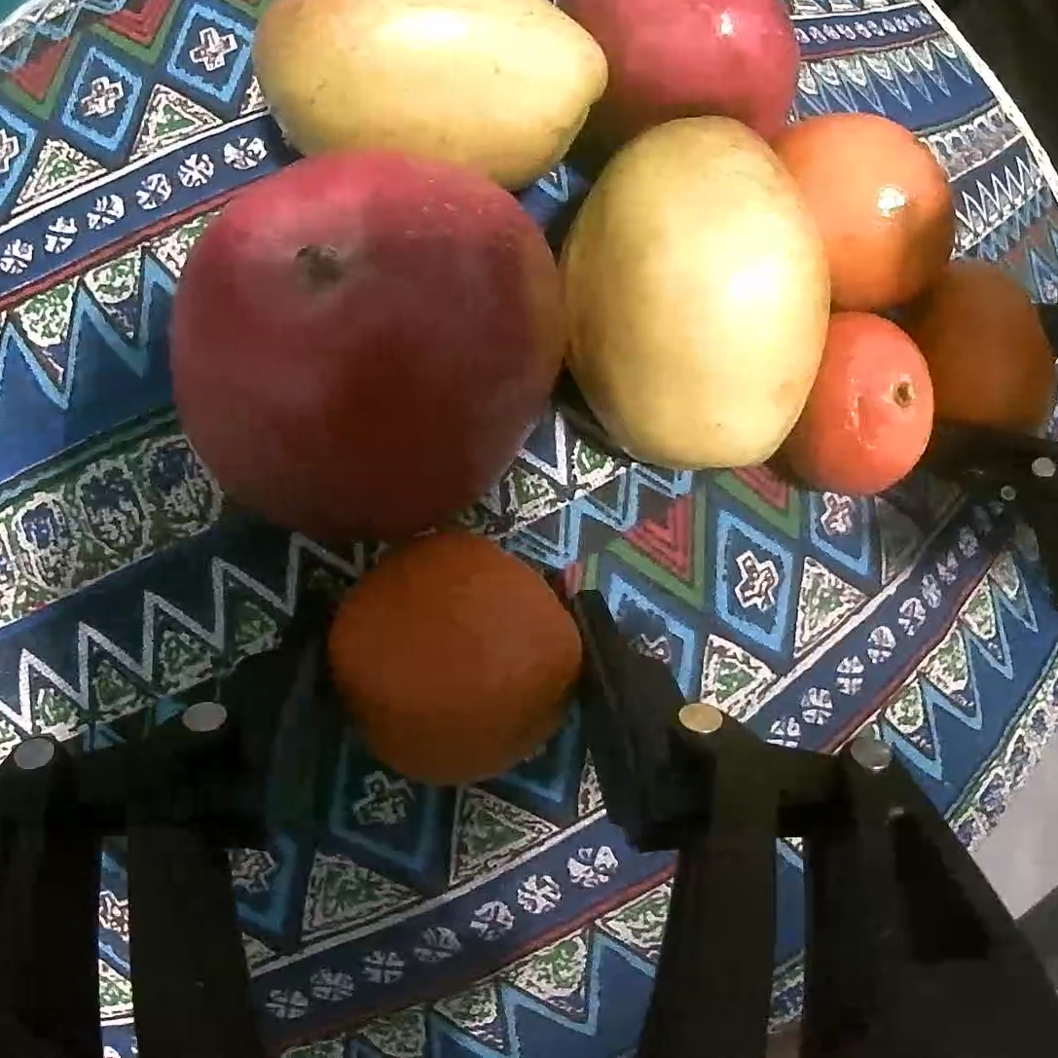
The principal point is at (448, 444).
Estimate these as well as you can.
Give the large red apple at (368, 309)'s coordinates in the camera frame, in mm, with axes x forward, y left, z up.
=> (82, 11, 20)
